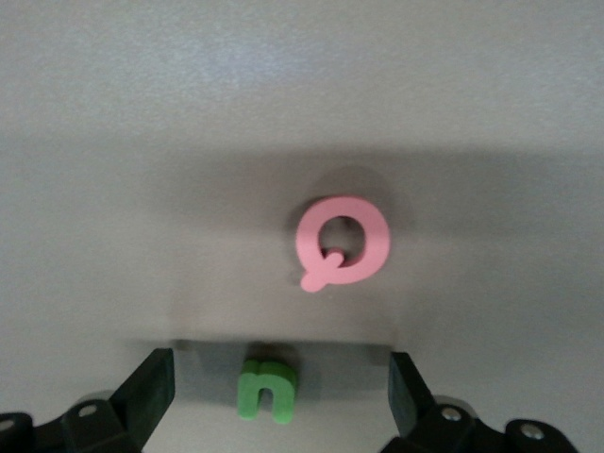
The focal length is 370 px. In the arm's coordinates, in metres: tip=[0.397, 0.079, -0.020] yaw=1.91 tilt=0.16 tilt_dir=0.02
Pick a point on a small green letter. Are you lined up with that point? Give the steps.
Small green letter: pixel (276, 377)
Going straight down, the gripper lands at: (282, 368)
Error right in the image ≈ 0.000 m
Error up in the image ≈ 0.009 m (as if seen from straight overhead; perspective puts the point's pixel below the landing spot)
Image right, in the arm's axes = (cos(yaw), sin(yaw)) = (cos(1.91), sin(1.91)) = (-0.333, 0.943)
Image up, in the arm's axes = (-sin(yaw), cos(yaw)) = (-0.943, -0.333)
Move = error right · image right + error up · image up = 0.000 · (-0.333, 0.943) + 0.009 · (-0.943, -0.333) = (-0.008, -0.003) m
New position = tip + move = (0.397, 0.079) + (-0.008, -0.003) = (0.389, 0.076) m
Distance to move = √((-0.008)² + (-0.003)²) = 0.009 m
Lined up (within 0.02 m)? 0.009 < 0.02, so yes
